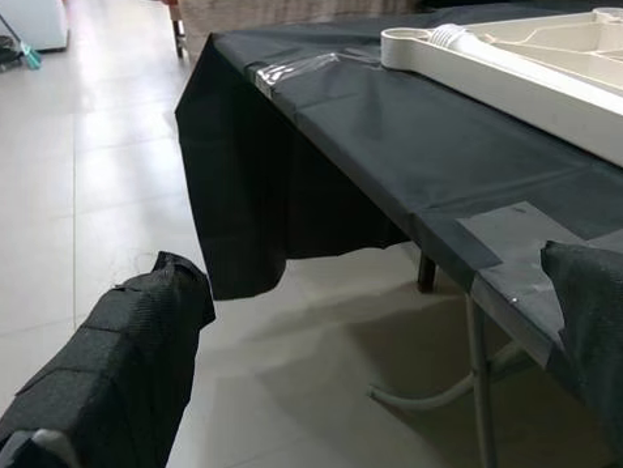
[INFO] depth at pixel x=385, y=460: 938 mm
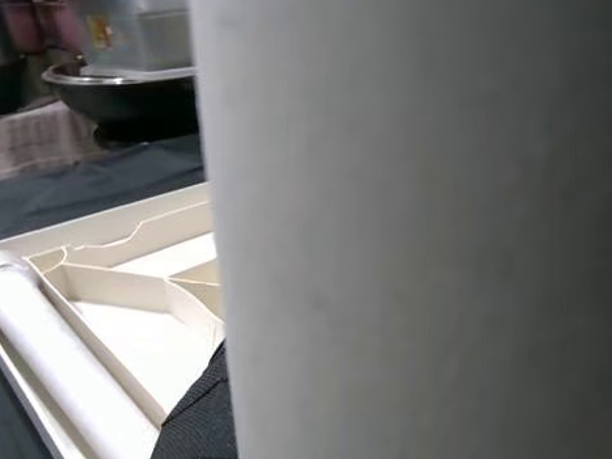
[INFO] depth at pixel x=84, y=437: 282 mm
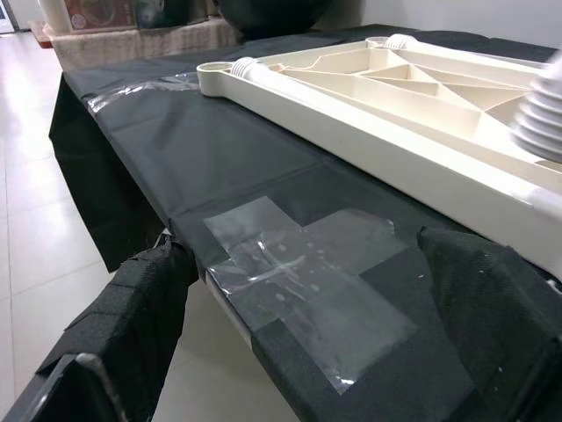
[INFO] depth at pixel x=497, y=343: 71 mm
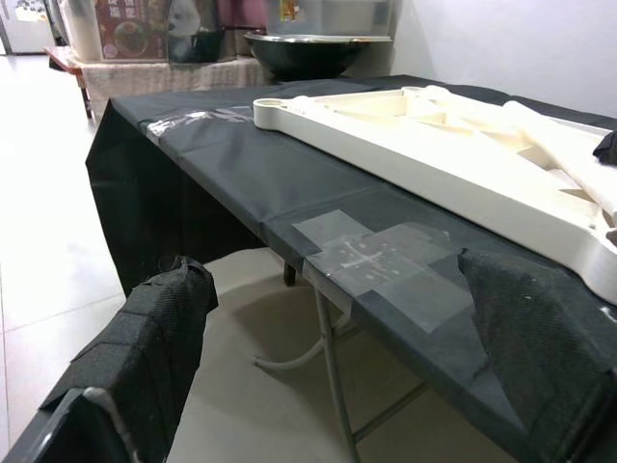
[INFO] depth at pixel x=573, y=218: 309 mm
